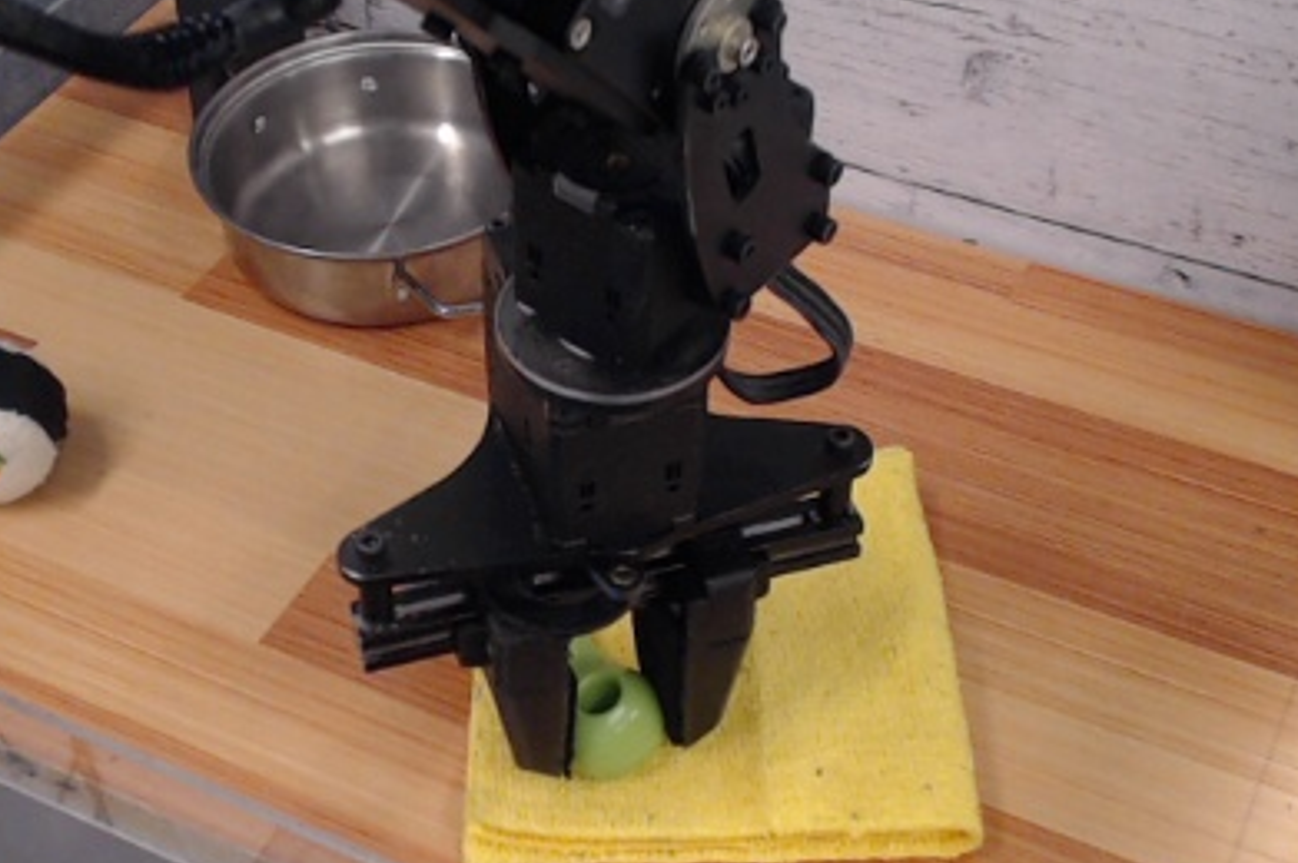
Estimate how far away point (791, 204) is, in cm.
32.6
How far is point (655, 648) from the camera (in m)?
0.426
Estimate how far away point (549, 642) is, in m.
0.376
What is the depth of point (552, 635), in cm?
37.5
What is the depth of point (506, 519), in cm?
37.1
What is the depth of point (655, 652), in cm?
42.7
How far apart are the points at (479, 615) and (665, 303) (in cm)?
8.1
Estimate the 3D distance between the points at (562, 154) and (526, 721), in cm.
12.4
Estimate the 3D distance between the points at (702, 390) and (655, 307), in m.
0.022
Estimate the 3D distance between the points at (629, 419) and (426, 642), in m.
0.066
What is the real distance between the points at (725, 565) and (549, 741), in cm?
5.2
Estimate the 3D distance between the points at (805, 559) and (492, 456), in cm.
6.6
